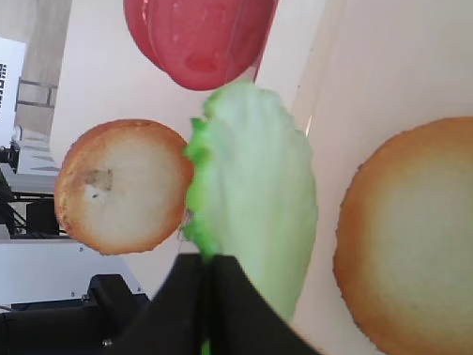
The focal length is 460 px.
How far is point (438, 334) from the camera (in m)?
0.166
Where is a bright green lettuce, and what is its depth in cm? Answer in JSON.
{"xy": [251, 203], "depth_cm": 15.3}
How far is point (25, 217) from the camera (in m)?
2.208
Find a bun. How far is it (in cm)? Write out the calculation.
Pixel: (124, 179)
Edges: (107, 254), (138, 119)
Size in the image = sqrt((138 - 107)^2 + (254 - 119)^2) = 139 px
Physical size: about 9.2 cm
Distance = focal length * physical size / size in the image = 460 * 9.2 / 139 = 30.4 cm
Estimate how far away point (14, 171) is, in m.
1.135
